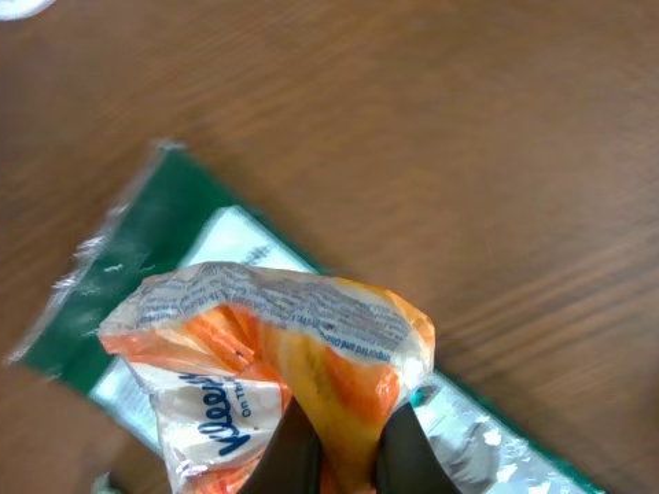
is pixel (197, 115) more distant from the lens than pixel (352, 468)
Yep.
Between pixel (279, 461) and pixel (243, 199), how much farther out is the latter? Reply in plain English.
Taking pixel (279, 461) as the reference, pixel (243, 199) is farther away by 6.7 inches.
Which object, pixel (370, 33) or pixel (275, 404), has more distance to the camera? Reply in plain English.
Of pixel (370, 33) and pixel (275, 404), the one sitting further away is pixel (370, 33).
What's the distance from my viewpoint to pixel (337, 128)? Reply in plain English.
The distance between the camera and pixel (337, 128) comes out to 8.8 inches.
Pixel (275, 404) from pixel (279, 461), distance? Reply in plain English.
Going straight from pixel (275, 404) to pixel (279, 461) covers 0.9 inches.
I'm wondering how far pixel (370, 33) is from pixel (197, 115). Reply in plain English.
The segment joining pixel (197, 115) and pixel (370, 33) has a length of 3.8 inches.
